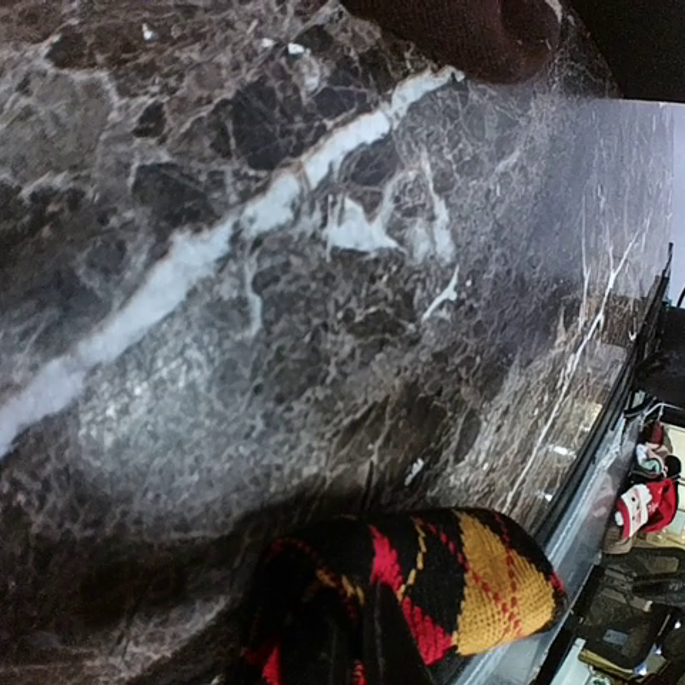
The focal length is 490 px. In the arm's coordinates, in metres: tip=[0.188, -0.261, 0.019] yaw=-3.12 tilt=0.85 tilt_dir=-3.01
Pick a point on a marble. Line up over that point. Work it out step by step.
Marble: at (249, 274)
Where the gripper would land: (314, 577)
Offset right in the picture ≈ -0.009 m
Offset up in the picture ≈ 0.068 m
Picture right, in the arm's axes = (cos(yaw), sin(yaw)) = (cos(-3.12), sin(-3.12)) = (-1.000, -0.022)
Picture up, in the arm's axes = (-sin(yaw), cos(yaw)) = (0.022, -1.000)
Move = offset right · picture right + offset up · picture up = -0.009 · (-1.000, -0.022) + 0.068 · (0.022, -1.000) = (0.010, -0.068) m
Goal = tip + move = (0.188, -0.261) + (0.010, -0.068) = (0.198, -0.329) m
Distance to move = √(0.010² + (-0.068)²) = 0.069 m
Already lined up (within 0.02 m)? 0.069 ≥ 0.02, so no
